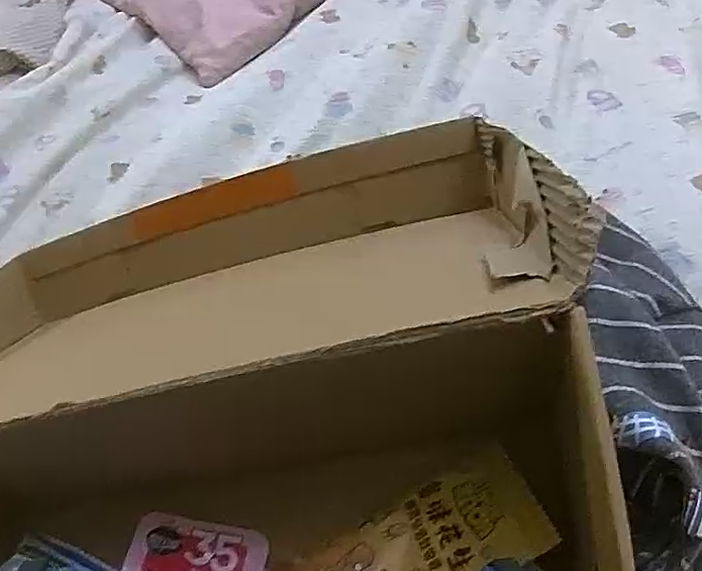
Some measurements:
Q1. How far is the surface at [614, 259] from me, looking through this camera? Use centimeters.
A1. 26.8 centimeters, roughly.

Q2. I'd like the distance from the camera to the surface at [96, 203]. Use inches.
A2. 18.9 inches or so.

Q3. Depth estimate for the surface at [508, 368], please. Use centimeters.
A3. I'd say 18.1 centimeters.

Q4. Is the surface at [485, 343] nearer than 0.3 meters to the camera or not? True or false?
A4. True.

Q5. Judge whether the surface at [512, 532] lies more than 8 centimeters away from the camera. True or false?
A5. True.

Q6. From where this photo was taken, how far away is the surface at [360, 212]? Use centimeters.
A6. About 32.7 centimeters.

